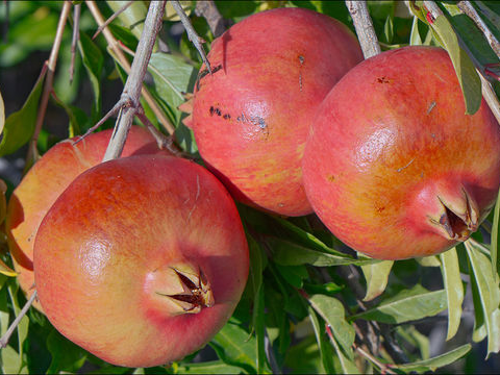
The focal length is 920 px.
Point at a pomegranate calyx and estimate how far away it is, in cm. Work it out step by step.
Pixel: (193, 292)
Opposite edges: (182, 271), (200, 310)
Span in the image = sqrt((200 - 182)**2 + (310 - 271)**2) = 43 px
True span ~ 1.7 cm
Depth = focal length * true span / span in the image = 920 * 1.7 / 43 = 36.4 cm
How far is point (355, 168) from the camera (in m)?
0.344
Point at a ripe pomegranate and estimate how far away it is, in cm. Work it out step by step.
Pixel: (141, 259)
Opposite edges: (53, 324), (228, 195)
Span in the image = sqrt((228 - 53)**2 + (324 - 195)**2) = 217 px
True span ~ 8.4 cm
Depth = focal length * true span / span in the image = 920 * 8.4 / 217 = 35.6 cm
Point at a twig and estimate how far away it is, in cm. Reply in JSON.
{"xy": [16, 323], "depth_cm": 36.9}
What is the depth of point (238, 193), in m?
0.393
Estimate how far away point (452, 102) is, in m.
0.341
